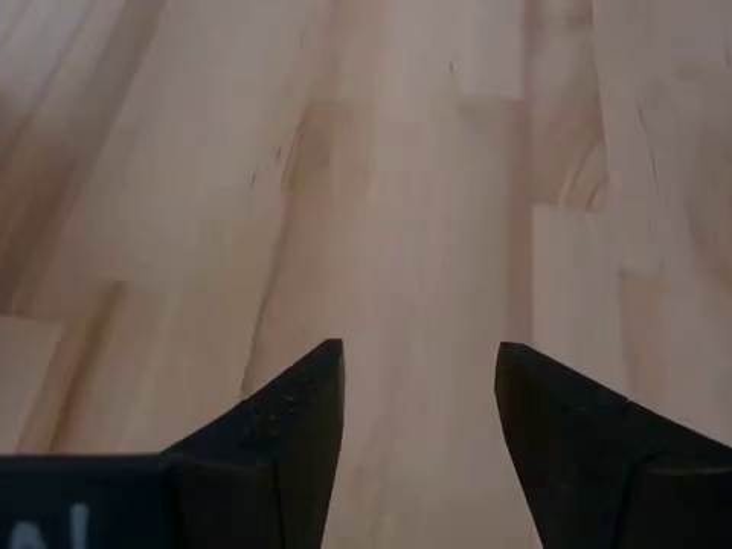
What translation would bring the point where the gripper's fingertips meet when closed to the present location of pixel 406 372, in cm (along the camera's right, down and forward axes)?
(0.5, 2.6, 12.0)

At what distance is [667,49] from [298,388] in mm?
379

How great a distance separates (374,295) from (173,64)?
0.20 m

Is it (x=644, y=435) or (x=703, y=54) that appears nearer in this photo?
(x=644, y=435)

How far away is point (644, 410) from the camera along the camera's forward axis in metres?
0.07

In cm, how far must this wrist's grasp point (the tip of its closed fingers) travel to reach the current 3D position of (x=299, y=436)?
4.8

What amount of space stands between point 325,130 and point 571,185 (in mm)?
146

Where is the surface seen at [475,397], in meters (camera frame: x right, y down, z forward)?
(0.050, 0.057, 0.225)

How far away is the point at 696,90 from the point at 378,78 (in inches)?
8.31

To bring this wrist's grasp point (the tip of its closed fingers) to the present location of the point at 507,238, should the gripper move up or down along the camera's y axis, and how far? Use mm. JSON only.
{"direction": "up", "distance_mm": 40}

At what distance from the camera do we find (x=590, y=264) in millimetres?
261

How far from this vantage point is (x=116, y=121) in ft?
0.94

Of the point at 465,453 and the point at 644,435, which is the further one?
the point at 465,453

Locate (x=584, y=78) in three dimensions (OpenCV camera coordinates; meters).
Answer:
(0.144, -0.129, 0.319)

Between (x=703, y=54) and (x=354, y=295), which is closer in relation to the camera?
(x=354, y=295)

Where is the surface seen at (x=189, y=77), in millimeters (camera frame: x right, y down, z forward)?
(-107, -120, 305)

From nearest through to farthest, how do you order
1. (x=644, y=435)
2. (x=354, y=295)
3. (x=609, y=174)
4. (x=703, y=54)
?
(x=644, y=435)
(x=354, y=295)
(x=609, y=174)
(x=703, y=54)

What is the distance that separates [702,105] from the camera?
0.31 metres

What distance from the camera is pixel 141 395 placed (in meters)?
0.22

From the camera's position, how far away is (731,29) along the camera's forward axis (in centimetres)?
34.5

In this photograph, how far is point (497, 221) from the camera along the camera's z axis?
26.9 centimetres

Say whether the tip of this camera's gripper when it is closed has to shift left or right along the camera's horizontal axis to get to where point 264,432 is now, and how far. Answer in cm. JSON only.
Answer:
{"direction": "left", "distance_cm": 2.7}

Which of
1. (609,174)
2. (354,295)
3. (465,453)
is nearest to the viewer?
(465,453)

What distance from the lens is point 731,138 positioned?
303 mm

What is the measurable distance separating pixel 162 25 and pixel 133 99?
6.4 centimetres

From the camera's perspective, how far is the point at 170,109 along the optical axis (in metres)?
0.29

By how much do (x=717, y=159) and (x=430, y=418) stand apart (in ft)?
0.80
